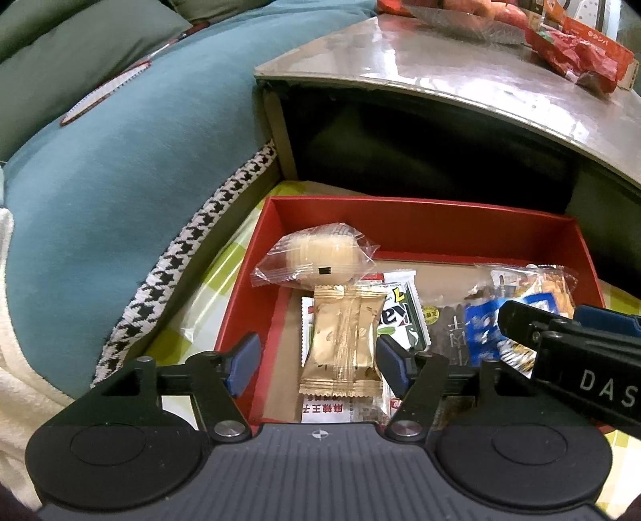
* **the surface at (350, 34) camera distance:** 12.3 inches.
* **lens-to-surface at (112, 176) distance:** 7.2 inches.
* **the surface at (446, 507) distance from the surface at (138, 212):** 9.6 inches.
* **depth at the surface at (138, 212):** 7.7 inches.
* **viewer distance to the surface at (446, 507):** 1.4 inches.
